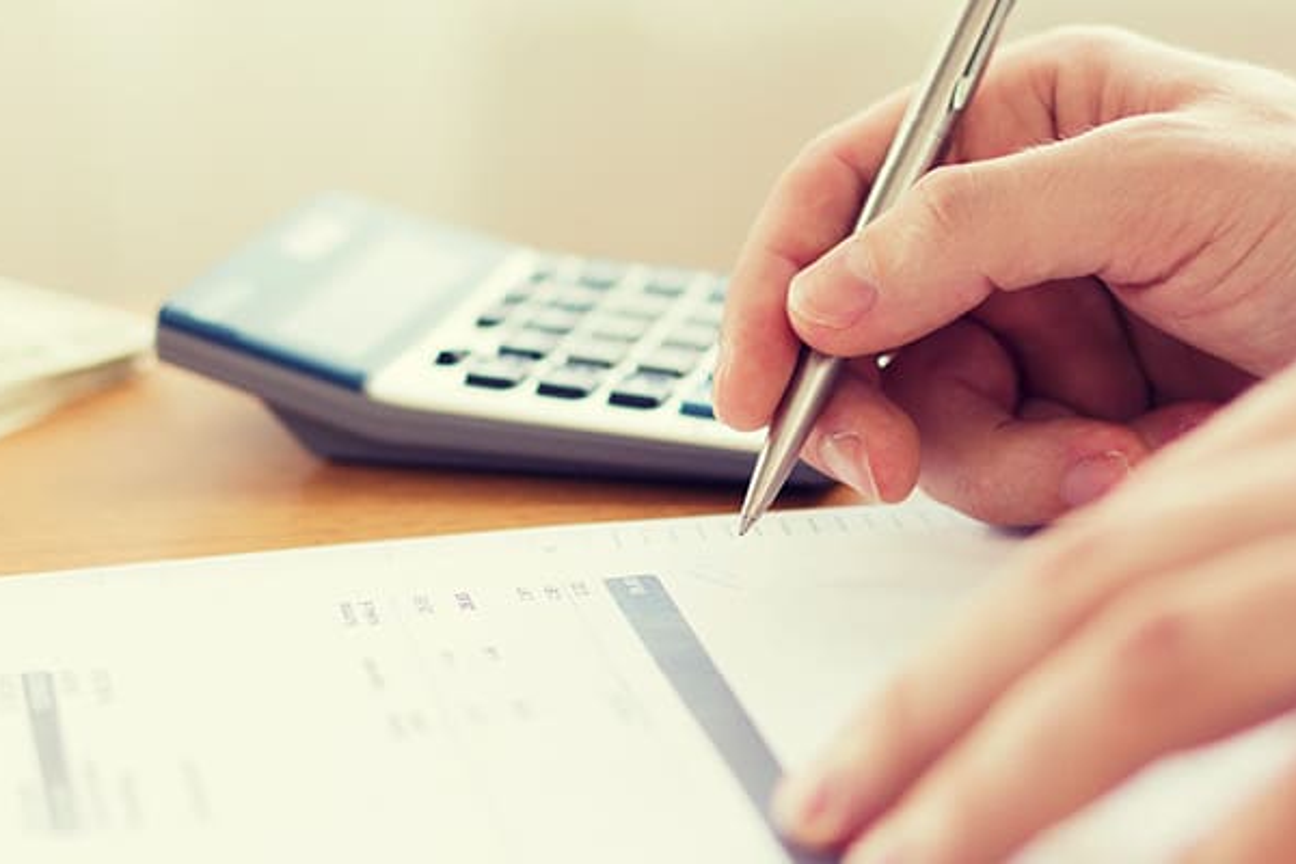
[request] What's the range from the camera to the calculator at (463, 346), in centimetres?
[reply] 69.7
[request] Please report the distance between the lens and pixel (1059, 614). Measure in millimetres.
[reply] 449
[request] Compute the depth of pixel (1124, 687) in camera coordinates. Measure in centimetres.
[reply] 43.6
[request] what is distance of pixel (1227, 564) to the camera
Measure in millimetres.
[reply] 437
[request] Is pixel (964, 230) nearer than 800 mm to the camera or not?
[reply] yes
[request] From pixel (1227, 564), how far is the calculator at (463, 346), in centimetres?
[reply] 28.7
